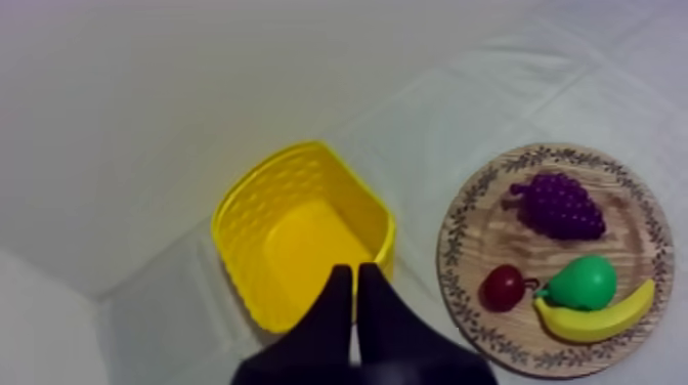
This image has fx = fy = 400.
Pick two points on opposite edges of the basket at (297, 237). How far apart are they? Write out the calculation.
Physical size ~ 19.8 cm
Opposite edges: (226, 270), (375, 195)
Size in pixels = sqrt((375 - 226)**2 + (270 - 195)**2) = 167 px
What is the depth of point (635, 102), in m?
0.518
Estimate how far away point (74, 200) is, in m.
0.508
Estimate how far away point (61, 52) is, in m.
0.385
